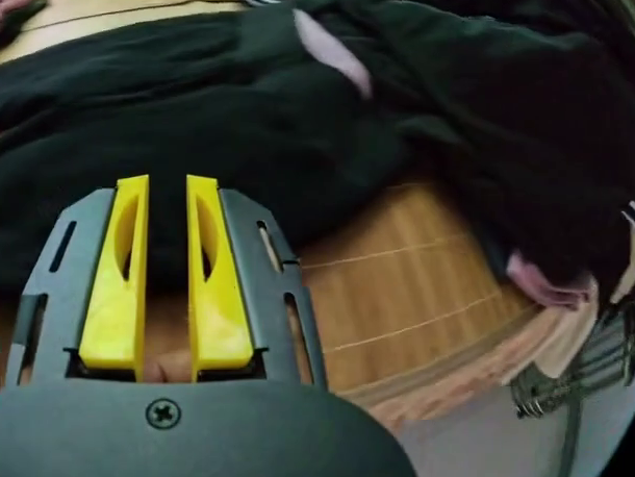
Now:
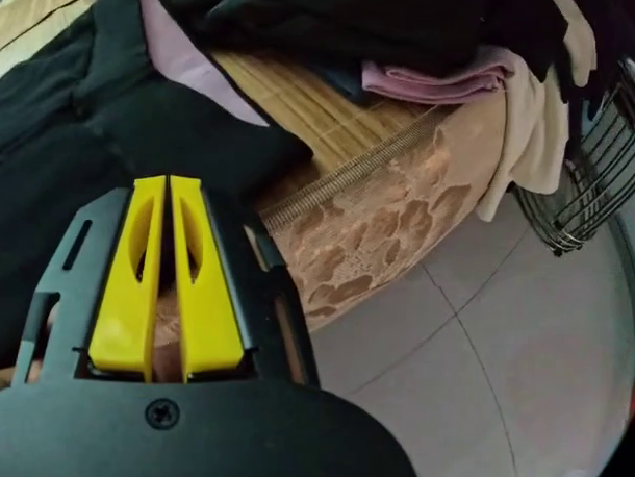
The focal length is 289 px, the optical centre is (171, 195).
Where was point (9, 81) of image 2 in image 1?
[141, 59]
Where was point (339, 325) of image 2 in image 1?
hidden
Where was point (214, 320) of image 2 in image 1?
moved
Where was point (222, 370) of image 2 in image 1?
on the gripper
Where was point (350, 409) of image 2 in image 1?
on the gripper
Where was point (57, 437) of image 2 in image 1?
on the gripper
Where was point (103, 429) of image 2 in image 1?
on the gripper
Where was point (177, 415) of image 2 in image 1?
on the gripper
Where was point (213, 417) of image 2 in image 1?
on the gripper
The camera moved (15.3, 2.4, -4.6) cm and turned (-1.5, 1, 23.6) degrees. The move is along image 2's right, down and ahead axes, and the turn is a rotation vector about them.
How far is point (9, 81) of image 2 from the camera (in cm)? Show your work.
In image 1: (141, 59)
Lens distortion: too large to triangulate
Estimated depth ≈ 44.1 cm
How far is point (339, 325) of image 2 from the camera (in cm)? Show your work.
In image 1: hidden, so can't triangulate
Estimated depth ≈ 56.2 cm
